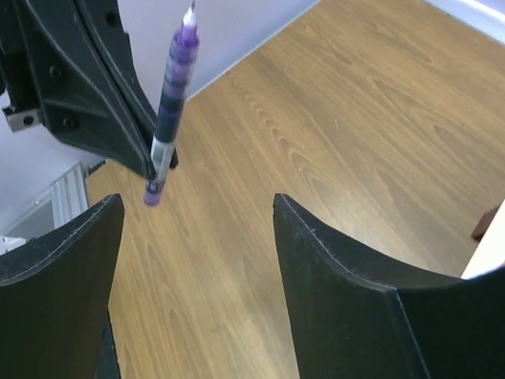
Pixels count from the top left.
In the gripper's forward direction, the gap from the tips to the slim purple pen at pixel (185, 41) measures 0.026 m.
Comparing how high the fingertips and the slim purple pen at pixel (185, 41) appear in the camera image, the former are lower.
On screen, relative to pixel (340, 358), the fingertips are higher.
